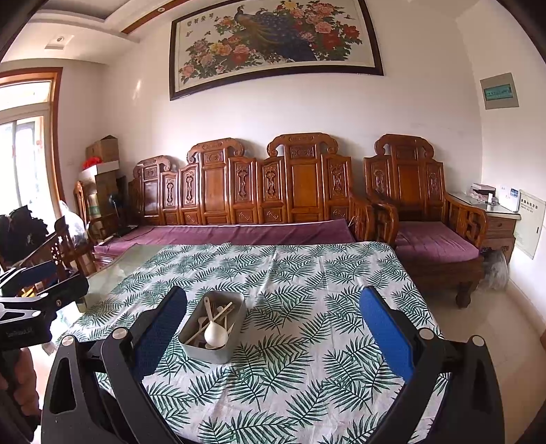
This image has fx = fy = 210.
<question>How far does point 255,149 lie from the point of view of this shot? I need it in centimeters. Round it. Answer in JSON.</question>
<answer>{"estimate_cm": 161}</answer>
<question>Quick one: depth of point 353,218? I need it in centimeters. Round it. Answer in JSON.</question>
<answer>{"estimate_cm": 137}</answer>
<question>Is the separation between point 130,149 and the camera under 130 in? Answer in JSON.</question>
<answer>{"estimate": true}</answer>
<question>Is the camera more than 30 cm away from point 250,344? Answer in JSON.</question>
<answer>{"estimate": true}</answer>
